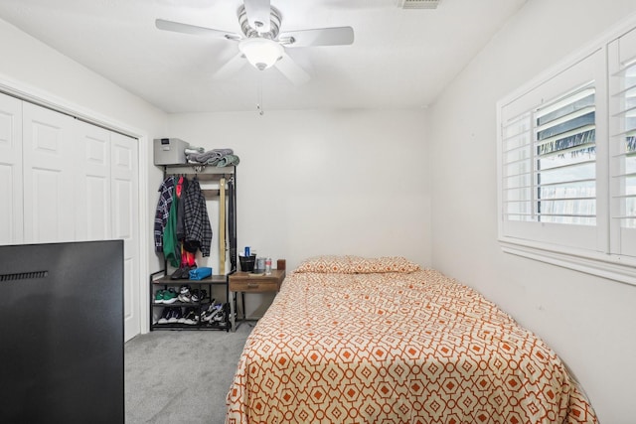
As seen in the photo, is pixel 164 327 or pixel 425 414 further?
pixel 164 327

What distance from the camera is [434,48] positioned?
207 cm

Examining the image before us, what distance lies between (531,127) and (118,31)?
2.57 m

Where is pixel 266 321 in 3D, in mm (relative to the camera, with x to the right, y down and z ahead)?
(-302, 646, 1710)

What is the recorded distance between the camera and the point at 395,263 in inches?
116

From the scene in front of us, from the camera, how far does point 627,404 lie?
1.12 m

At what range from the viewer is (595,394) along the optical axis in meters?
1.25

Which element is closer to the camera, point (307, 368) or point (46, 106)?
point (307, 368)

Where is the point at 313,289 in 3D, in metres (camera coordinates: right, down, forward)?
(-0.04, 0.64, 2.39)

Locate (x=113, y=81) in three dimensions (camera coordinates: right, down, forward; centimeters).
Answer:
(-182, -116, 259)

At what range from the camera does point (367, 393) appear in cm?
134

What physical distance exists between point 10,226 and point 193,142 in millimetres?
1919

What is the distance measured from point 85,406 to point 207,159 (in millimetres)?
2967

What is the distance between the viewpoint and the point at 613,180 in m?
1.14

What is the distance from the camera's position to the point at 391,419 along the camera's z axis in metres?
1.33

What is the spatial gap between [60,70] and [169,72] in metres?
0.72

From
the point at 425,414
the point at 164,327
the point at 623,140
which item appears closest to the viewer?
the point at 623,140

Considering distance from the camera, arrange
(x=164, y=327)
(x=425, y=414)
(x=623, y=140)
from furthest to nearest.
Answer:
(x=164, y=327) > (x=425, y=414) > (x=623, y=140)

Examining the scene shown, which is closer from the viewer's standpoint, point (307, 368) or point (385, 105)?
point (307, 368)

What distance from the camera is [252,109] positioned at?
333cm

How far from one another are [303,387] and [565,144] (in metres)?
1.71

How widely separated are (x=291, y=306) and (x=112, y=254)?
1.54m

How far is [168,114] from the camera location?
346cm
